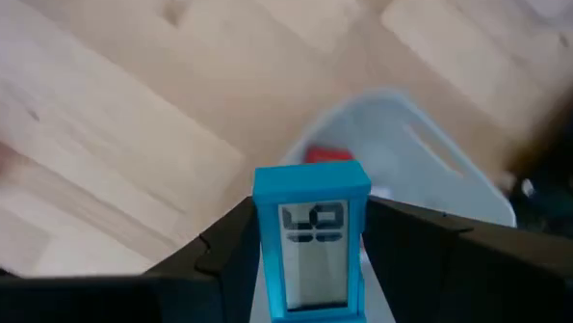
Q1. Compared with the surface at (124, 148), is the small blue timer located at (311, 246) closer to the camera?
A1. Yes.

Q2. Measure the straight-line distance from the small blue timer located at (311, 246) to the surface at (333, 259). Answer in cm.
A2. 0.9 cm.

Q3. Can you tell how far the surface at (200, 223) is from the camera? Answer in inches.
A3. 10.1 in.

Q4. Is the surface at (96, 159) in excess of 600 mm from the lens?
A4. No.

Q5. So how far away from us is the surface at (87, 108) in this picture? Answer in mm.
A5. 227 mm.

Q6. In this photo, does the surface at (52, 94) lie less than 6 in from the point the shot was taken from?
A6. No.

